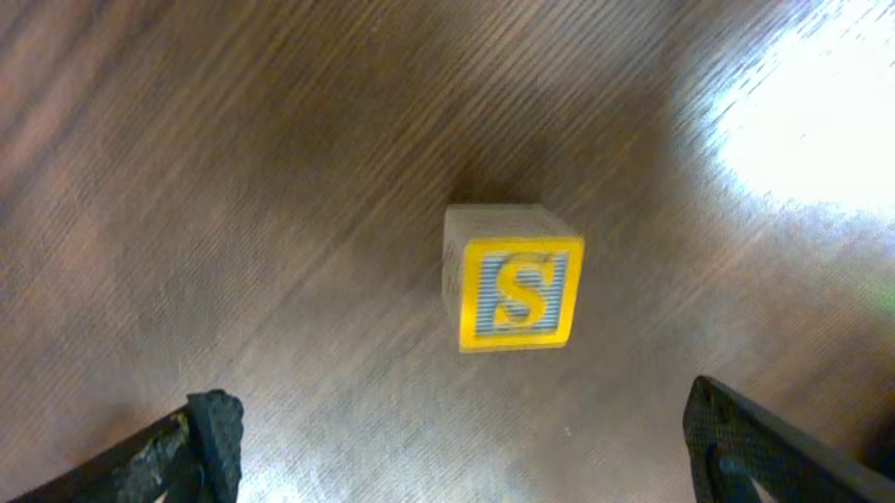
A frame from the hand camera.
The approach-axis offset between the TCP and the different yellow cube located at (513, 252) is 0.027 metres.
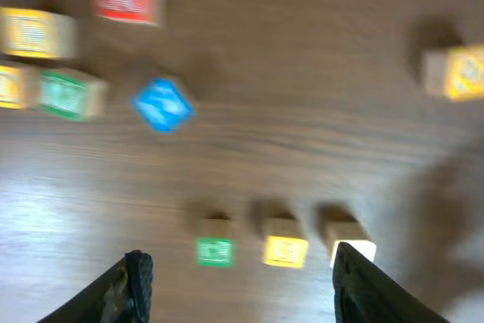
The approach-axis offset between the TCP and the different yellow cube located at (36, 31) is 0.150 metres.
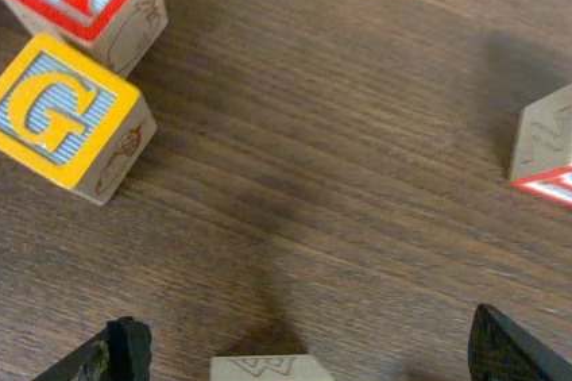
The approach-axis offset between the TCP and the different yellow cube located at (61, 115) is 0.035 metres.
